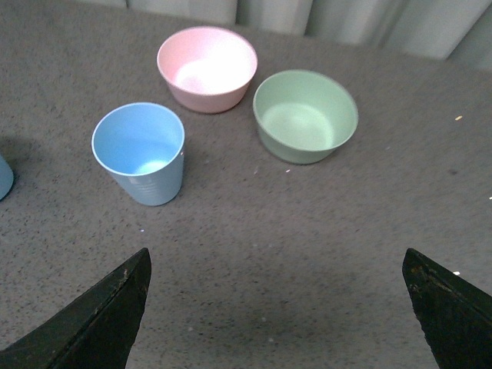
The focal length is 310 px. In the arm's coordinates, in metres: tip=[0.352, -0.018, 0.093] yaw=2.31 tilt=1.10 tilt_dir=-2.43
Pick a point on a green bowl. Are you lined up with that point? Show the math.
Green bowl: pixel (306, 114)
Going straight down, the gripper lands at: (238, 336)
Gap right in the image ~ 0.079 m
Gap up in the image ~ 0.261 m
Image right, in the arm's axes = (cos(yaw), sin(yaw)) = (cos(2.31), sin(2.31)) = (-0.674, 0.739)
Image up, in the arm's axes = (-sin(yaw), cos(yaw)) = (-0.739, -0.674)
Move = gap right * image right + gap up * image up = 0.079 * (-0.674, 0.739) + 0.261 * (-0.739, -0.674) = (-0.246, -0.118) m
Goal = tip + move = (0.352, -0.018) + (-0.246, -0.118) = (0.106, -0.136) m
Length of the move = sqrt((-0.246)**2 + (-0.118)**2) = 0.273 m
Lined up (within 0.02 m)? 0.273 >= 0.02, so no
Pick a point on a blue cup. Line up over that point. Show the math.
Blue cup: pixel (139, 138)
Going straight down, the gripper lands at: (238, 336)
Gap right in the image ~ -0.107 m
Gap up in the image ~ 0.168 m
Image right, in the arm's axes = (cos(yaw), sin(yaw)) = (cos(2.31), sin(2.31)) = (-0.674, 0.739)
Image up, in the arm's axes = (-sin(yaw), cos(yaw)) = (-0.739, -0.674)
Move = gap right * image right + gap up * image up = -0.107 * (-0.674, 0.739) + 0.168 * (-0.739, -0.674) = (-0.052, -0.192) m
Goal = tip + move = (0.352, -0.018) + (-0.052, -0.192) = (0.300, -0.210) m
Length of the move = sqrt((-0.052)**2 + (-0.192)**2) = 0.199 m
Already lined up (within 0.02 m)? 0.199 >= 0.02, so no
